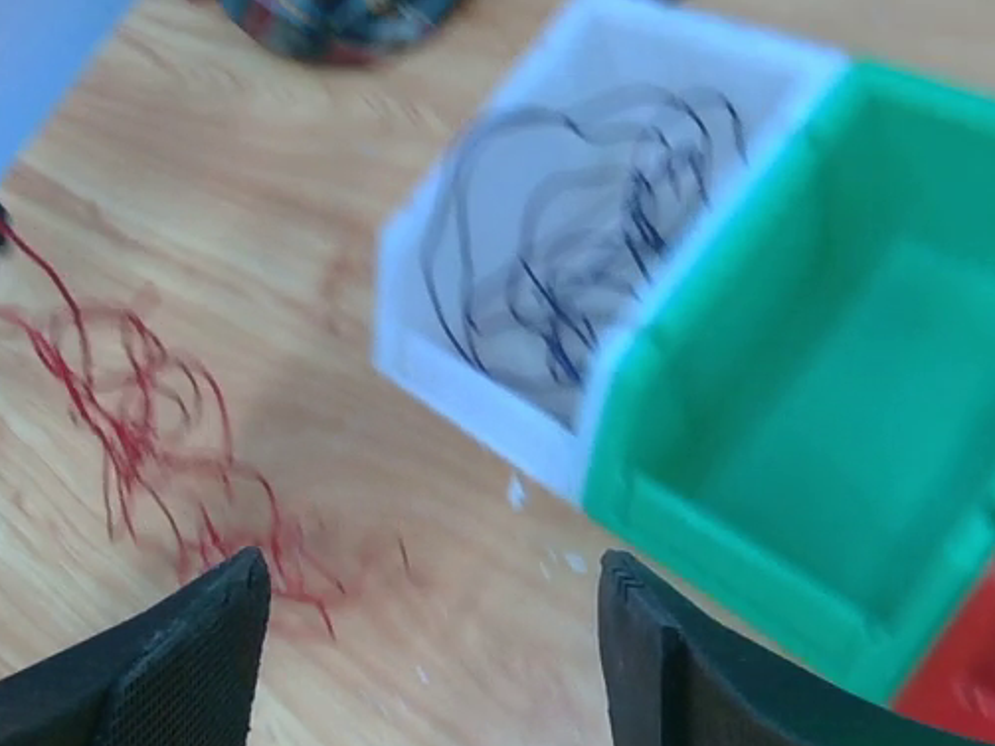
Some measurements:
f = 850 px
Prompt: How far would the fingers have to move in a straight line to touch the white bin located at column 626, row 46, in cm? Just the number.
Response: 28.6

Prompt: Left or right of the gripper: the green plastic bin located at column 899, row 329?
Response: right

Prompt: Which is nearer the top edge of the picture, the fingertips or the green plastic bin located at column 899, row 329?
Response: the green plastic bin located at column 899, row 329

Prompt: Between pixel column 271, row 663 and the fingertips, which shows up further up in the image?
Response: the fingertips

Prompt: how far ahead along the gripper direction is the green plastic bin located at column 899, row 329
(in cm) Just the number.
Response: 17.4

